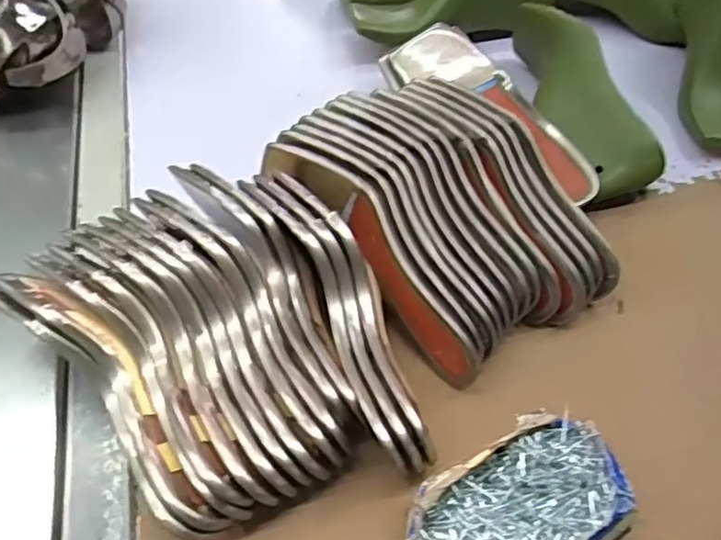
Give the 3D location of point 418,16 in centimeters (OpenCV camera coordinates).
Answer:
(6.1, -26.2, 66.4)

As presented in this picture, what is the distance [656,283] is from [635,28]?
31.9 centimetres

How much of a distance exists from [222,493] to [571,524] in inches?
7.73

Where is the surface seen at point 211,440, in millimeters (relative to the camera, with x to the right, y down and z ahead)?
(-83, 96, 365)

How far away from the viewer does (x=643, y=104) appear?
0.669 meters

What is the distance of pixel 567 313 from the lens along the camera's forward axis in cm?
45.4

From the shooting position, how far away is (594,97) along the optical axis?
0.534 metres

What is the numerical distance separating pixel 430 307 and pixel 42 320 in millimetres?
237

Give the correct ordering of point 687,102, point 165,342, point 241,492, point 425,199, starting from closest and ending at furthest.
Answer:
1. point 241,492
2. point 165,342
3. point 425,199
4. point 687,102

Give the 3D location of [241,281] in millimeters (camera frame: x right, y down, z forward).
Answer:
(-77, 8, 424)

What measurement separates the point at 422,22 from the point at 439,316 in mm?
359

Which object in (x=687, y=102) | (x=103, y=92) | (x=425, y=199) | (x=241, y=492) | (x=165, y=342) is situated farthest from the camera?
(x=103, y=92)

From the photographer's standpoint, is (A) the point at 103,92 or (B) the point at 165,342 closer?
(B) the point at 165,342

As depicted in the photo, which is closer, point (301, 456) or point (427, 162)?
point (301, 456)

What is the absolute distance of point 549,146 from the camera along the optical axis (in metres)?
0.535

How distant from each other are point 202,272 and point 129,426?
0.102 metres

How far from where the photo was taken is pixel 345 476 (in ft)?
1.315

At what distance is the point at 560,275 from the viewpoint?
0.452 metres

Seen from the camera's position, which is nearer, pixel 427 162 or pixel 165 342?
pixel 165 342

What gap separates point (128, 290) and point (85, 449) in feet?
0.347

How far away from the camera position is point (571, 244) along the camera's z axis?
460 millimetres

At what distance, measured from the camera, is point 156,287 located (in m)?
0.408

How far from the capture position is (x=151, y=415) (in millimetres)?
386
